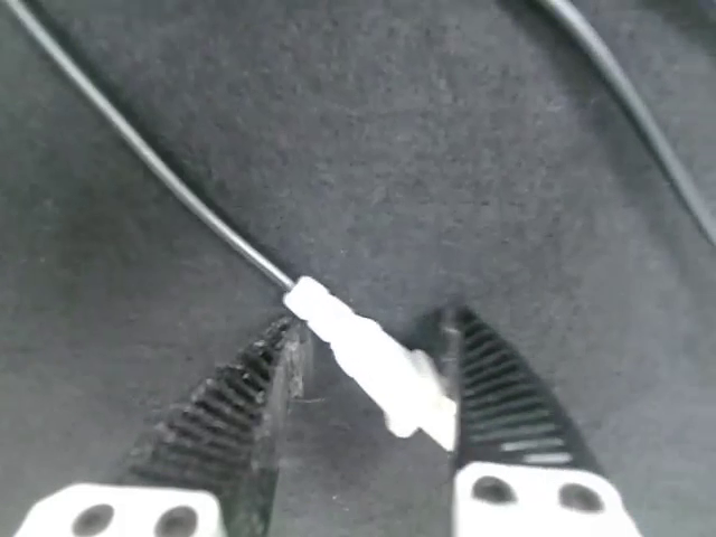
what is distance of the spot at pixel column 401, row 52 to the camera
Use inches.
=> 4
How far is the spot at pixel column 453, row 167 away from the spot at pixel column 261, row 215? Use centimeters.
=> 4
